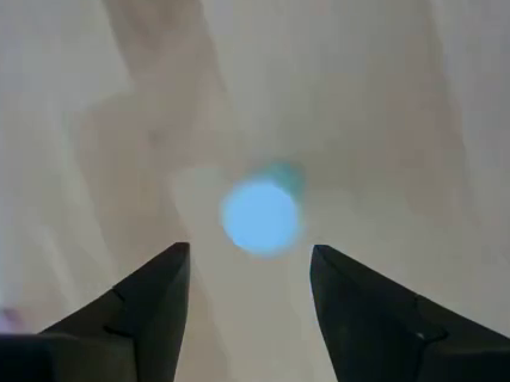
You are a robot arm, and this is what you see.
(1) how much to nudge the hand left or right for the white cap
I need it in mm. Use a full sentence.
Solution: Centering the tool tip on the white cap calls for a sideways translation of 6 mm to the right.
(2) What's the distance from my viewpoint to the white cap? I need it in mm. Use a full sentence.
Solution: From where the picture was taken, the white cap is about 133 mm away.
